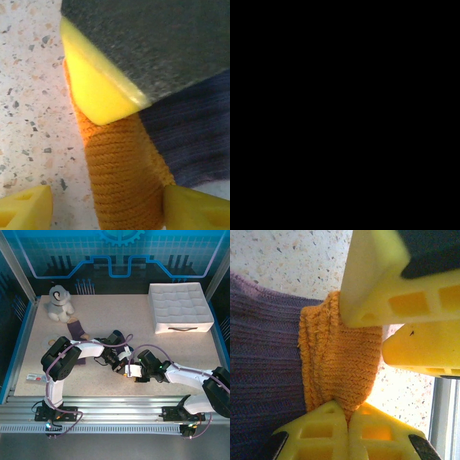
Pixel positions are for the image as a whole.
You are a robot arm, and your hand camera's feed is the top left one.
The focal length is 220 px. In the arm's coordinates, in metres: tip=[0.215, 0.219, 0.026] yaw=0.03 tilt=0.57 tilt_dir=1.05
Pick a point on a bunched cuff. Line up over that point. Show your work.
Bunched cuff: at (120, 190)
Going straight down, the gripper lands at: (107, 196)
Gap right in the image ~ 0.001 m
Gap up in the image ~ 0.006 m
Image right, in the arm's axes = (cos(yaw), sin(yaw)) = (cos(0.03), sin(0.03)) = (1.000, 0.030)
Image up, in the arm's axes = (-sin(yaw), cos(yaw)) = (-0.030, 1.000)
Move = gap right * image right + gap up * image up = 0.001 * (1.000, 0.030) + 0.006 * (-0.030, 1.000) = (0.001, 0.006) m
Target = tip + move = (0.215, 0.219) + (0.001, 0.006) = (0.216, 0.225) m
Distance to move = sqrt(0.001**2 + 0.006**2) = 0.006 m
Lined up already (within 0.02 m)? 0.006 < 0.02, so yes
